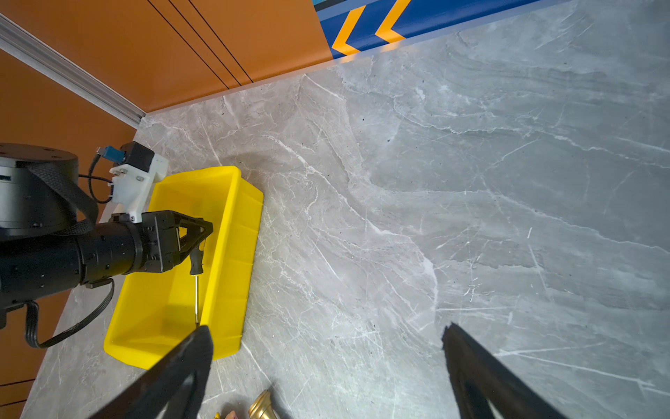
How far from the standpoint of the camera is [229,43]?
469 millimetres

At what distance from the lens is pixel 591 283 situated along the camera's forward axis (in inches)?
8.43

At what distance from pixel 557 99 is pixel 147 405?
0.416 meters

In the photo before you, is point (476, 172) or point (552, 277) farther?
point (476, 172)

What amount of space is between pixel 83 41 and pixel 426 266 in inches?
30.70

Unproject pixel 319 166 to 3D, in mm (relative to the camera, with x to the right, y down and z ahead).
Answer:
(-13, -53, 371)

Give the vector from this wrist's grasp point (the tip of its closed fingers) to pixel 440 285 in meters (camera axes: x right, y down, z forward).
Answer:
(0.125, 0.035, 0.164)

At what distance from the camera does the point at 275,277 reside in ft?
1.104

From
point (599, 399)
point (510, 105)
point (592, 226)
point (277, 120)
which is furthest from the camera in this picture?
point (277, 120)

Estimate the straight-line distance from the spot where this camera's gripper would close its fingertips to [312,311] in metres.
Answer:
0.222

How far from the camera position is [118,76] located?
579mm

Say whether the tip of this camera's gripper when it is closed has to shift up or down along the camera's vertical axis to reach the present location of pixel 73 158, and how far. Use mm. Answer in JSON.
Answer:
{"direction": "up", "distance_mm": 86}

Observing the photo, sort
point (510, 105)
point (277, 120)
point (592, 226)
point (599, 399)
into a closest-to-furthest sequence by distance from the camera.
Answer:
point (599, 399) → point (592, 226) → point (510, 105) → point (277, 120)

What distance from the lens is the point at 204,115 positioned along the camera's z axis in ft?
1.778

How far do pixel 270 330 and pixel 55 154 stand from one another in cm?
27.8

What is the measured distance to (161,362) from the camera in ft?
0.240

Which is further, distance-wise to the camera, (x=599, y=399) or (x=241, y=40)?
(x=241, y=40)

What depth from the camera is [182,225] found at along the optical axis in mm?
314

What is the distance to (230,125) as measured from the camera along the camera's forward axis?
0.493 meters

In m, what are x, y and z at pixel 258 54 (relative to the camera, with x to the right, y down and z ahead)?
(-0.143, -0.286, 0.484)

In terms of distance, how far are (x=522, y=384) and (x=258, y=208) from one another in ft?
1.146

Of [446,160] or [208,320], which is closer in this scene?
[208,320]

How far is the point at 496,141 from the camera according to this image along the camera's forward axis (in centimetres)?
28.5

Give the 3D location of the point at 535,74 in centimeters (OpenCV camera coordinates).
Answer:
(26.1, -15.0, 29.4)

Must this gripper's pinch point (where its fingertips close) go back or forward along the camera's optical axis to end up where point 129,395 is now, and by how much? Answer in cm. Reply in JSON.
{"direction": "back", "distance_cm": 3.2}

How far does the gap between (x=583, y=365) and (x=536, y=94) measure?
0.269m

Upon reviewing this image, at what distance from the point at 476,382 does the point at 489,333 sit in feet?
0.661
